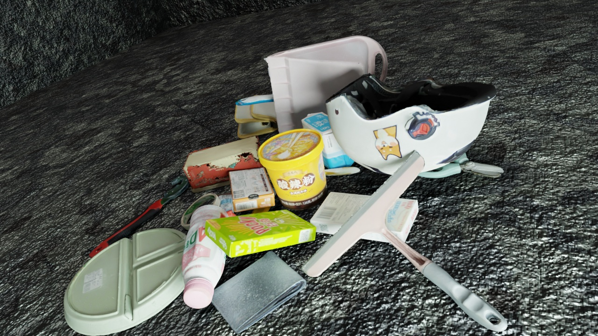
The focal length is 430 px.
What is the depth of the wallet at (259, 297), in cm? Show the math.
Opposite edges: (221, 315), (290, 267)
Real span ~ 12.2 cm
Span in pixels = sqrt((290 - 221)**2 + (315 - 267)**2) = 84 px
Distance from the camera = focal length * real span / span in pixels = 430 * 12.2 / 84 = 62.5 cm
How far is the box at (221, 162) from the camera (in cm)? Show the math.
Opposite edges: (185, 174), (258, 156)
Real span ~ 16.4 cm
Span in pixels = sqrt((258 - 185)**2 + (174 - 156)**2) = 75 px
Distance from the camera = focal length * real span / span in pixels = 430 * 16.4 / 75 = 94.0 cm
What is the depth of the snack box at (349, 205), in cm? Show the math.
Opposite edges: (315, 212), (413, 222)
Real span ~ 16.1 cm
Span in pixels = sqrt((413 - 315)**2 + (222 - 212)**2) = 99 px
Distance from the camera = focal length * real span / span in pixels = 430 * 16.1 / 99 = 69.9 cm
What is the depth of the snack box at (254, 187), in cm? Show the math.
Opposite edges: (232, 197), (274, 192)
Real span ~ 8.2 cm
Span in pixels = sqrt((274 - 232)**2 + (197 - 192)**2) = 42 px
Distance from the camera = focal length * real span / span in pixels = 430 * 8.2 / 42 = 84.0 cm
